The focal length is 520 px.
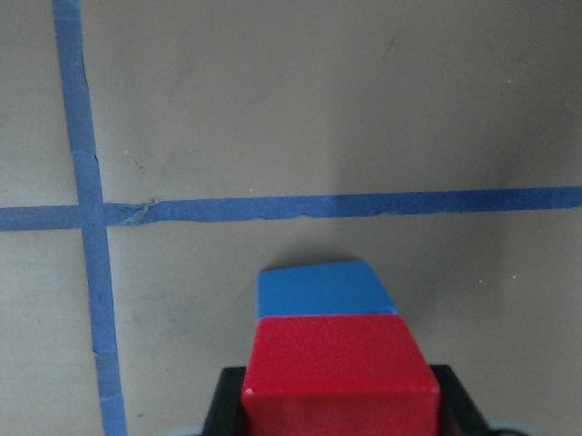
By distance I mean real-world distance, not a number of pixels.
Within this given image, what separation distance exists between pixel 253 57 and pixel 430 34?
7.0 centimetres

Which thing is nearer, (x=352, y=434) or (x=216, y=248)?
(x=352, y=434)

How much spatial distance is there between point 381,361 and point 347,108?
0.105 meters

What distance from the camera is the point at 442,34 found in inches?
8.06

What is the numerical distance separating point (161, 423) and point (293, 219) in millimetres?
112

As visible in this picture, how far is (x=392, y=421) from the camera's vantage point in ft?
0.443

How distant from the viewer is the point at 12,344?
22.7cm

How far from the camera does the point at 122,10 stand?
19.5 centimetres

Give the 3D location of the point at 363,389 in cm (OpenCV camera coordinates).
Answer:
(1.8, 4.4, 13.5)

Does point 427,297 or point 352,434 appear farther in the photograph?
point 427,297

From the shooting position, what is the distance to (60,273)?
0.220m

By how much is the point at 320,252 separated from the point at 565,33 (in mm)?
134

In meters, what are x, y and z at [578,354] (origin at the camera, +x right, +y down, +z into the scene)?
(0.135, 0.065, 0.247)

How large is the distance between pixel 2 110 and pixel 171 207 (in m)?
0.074

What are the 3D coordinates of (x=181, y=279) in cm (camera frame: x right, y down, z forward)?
(-4.6, 2.6, 22.4)

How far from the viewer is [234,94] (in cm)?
20.6

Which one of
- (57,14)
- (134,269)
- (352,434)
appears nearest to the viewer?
(352,434)

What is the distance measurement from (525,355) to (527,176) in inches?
3.36

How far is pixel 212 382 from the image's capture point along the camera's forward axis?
237 mm

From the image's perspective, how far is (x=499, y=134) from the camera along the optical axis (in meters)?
0.217

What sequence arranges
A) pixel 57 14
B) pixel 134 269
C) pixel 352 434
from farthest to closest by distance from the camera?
pixel 134 269 > pixel 57 14 > pixel 352 434

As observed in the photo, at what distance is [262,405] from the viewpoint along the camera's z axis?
0.441 ft

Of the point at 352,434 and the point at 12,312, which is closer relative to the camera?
the point at 352,434
